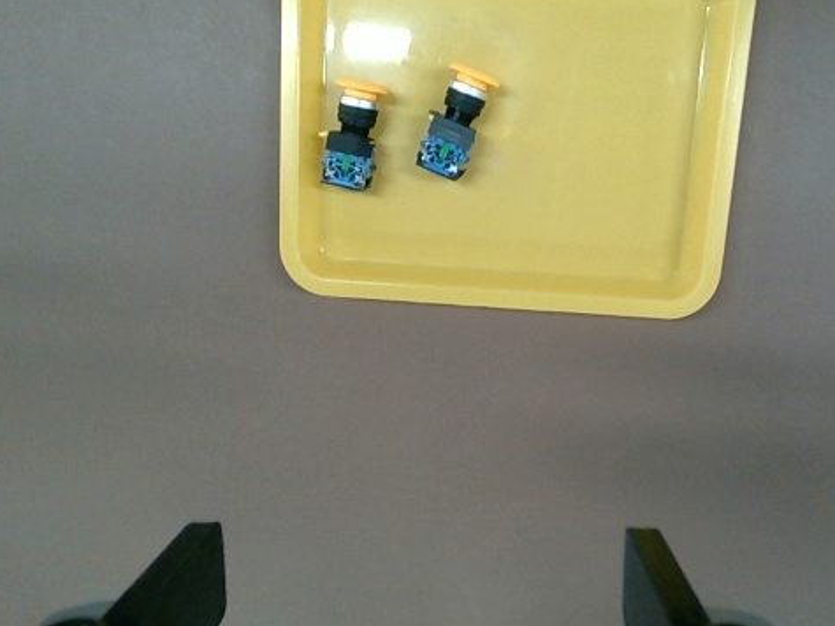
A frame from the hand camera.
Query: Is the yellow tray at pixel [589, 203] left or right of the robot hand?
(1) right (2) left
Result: (1) right
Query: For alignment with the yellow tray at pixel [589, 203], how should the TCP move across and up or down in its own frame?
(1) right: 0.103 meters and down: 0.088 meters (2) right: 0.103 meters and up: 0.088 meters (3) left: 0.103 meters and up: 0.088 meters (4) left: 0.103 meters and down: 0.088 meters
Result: (2) right: 0.103 meters and up: 0.088 meters
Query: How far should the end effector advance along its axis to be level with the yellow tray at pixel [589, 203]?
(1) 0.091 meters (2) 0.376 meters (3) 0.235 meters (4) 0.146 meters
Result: (2) 0.376 meters
